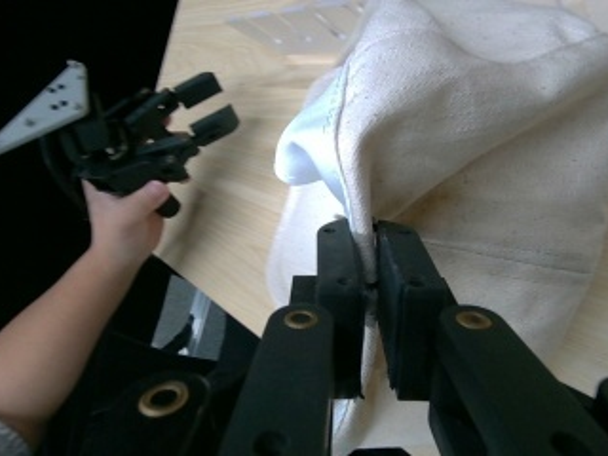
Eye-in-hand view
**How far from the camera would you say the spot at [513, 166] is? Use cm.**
13.4 cm, roughly.

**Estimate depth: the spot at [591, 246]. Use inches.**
Looks like 5.7 in.

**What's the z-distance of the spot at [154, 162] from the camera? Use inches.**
It's about 13.4 in away.

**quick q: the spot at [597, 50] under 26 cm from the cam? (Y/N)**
Y

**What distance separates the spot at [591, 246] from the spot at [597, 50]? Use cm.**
It comes to 7.1 cm.

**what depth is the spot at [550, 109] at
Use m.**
0.109 m, roughly.

